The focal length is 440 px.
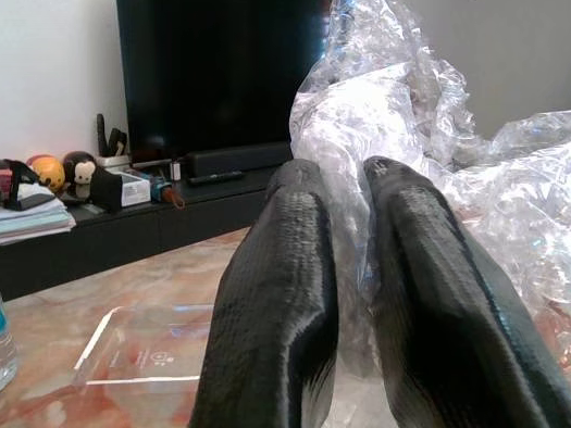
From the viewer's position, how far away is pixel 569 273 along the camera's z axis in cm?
9.1

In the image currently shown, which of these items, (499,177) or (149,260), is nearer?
(499,177)

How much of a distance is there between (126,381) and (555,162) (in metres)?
0.30

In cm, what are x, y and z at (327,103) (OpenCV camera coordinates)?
(1.1, -2.9, 11.3)

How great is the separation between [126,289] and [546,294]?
1.355ft

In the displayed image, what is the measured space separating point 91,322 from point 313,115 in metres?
0.35

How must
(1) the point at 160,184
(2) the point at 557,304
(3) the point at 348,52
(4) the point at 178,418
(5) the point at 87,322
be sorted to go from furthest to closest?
(1) the point at 160,184
(5) the point at 87,322
(4) the point at 178,418
(3) the point at 348,52
(2) the point at 557,304

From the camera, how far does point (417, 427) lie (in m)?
0.07

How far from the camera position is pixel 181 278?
0.46m

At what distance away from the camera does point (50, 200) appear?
1.02 metres

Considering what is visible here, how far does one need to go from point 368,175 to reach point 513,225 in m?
0.04

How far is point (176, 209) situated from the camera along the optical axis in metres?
1.16

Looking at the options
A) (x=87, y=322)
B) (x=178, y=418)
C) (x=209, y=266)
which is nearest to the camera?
(x=178, y=418)

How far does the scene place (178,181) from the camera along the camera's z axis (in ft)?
4.30

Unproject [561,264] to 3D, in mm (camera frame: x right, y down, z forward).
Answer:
(57, 10, 92)

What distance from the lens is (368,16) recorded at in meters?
0.13

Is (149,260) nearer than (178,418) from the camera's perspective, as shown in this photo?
No

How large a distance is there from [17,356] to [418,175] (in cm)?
35.6

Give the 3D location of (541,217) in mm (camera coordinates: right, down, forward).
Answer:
(56, 1, 98)

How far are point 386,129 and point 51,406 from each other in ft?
0.95

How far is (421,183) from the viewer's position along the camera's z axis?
76 mm

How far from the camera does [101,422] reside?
274mm

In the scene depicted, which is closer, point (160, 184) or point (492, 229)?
point (492, 229)
